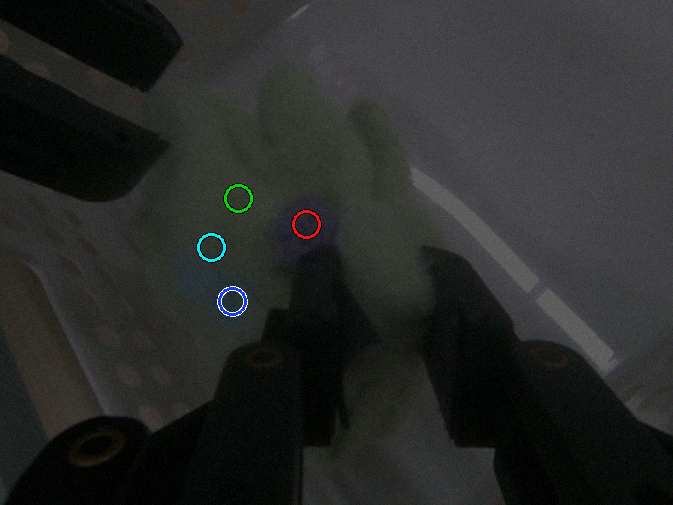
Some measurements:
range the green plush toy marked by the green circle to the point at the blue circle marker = 2 centimetres
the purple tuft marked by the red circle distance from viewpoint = 9 centimetres
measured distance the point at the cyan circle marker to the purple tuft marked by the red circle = 2 centimetres
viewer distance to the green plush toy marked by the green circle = 10 centimetres
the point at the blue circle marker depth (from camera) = 9 centimetres
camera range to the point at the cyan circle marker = 9 centimetres
